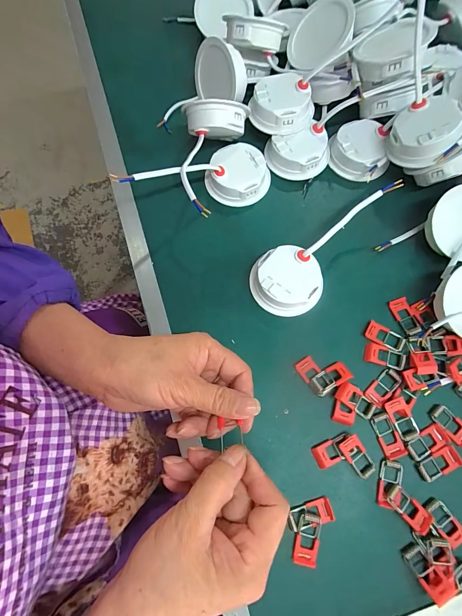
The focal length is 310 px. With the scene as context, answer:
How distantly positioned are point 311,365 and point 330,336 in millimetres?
36

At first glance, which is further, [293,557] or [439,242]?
[439,242]

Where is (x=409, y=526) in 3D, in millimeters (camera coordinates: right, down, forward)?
(145, 178, 249)

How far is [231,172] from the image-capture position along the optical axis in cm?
34.1

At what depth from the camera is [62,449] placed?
21.2cm

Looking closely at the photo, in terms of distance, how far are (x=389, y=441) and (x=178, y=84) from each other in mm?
611

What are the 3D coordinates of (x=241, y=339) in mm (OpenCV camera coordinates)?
(10, 31, 301)

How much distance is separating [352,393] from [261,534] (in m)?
0.14

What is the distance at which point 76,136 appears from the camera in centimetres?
131.9

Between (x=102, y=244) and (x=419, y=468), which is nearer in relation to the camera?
(x=419, y=468)

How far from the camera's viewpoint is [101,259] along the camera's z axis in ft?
3.91

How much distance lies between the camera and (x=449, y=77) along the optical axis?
0.34m

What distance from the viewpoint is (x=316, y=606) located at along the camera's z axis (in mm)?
237

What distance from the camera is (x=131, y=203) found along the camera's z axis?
1.187 feet

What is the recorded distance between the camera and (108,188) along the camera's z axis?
50.98 inches

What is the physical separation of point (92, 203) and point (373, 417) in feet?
4.31

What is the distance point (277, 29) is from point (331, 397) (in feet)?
1.25

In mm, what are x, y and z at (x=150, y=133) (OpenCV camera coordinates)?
(-156, -340, 626)

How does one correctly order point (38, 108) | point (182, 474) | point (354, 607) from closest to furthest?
point (182, 474) → point (354, 607) → point (38, 108)

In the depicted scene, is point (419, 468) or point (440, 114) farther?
point (440, 114)

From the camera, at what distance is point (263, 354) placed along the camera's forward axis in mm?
298

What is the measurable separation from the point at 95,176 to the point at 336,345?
1.33 meters

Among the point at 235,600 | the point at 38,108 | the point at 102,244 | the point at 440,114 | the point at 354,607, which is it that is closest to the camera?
the point at 235,600
